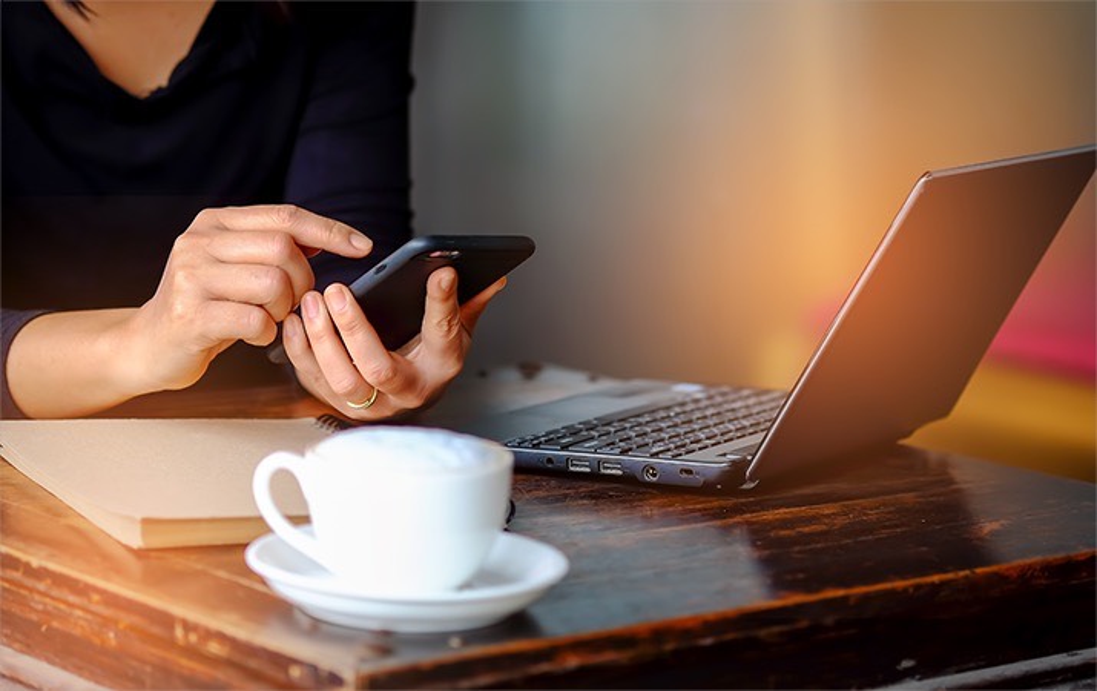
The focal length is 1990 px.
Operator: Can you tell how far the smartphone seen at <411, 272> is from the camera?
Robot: ~112.4 cm.
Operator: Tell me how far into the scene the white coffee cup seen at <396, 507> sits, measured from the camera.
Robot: ~81.3 cm.
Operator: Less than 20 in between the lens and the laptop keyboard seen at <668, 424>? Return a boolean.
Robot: False
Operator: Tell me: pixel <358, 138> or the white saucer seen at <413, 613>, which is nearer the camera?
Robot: The white saucer seen at <413, 613>.
